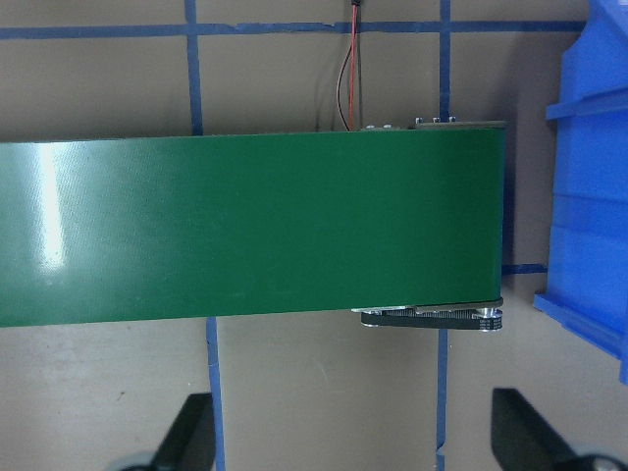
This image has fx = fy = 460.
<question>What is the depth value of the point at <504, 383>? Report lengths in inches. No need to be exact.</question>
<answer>19 in</answer>
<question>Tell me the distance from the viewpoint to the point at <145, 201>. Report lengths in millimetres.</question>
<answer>367 mm</answer>
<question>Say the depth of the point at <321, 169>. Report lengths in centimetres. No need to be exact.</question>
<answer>37 cm</answer>
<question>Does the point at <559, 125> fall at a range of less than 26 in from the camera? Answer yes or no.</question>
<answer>yes</answer>
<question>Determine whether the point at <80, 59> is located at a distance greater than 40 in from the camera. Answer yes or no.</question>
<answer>no</answer>
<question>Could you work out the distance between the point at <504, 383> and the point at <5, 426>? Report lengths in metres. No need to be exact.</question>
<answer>0.52 m</answer>
